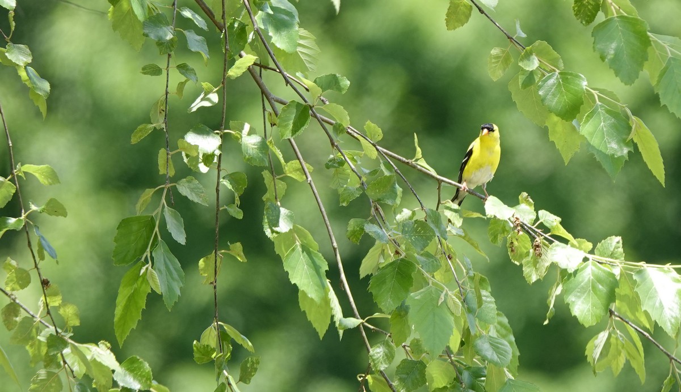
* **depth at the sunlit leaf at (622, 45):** 1173mm
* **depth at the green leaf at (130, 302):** 1221mm
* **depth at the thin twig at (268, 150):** 1241mm
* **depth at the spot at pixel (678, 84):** 1202mm
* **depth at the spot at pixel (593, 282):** 1191mm
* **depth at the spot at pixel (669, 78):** 1209mm
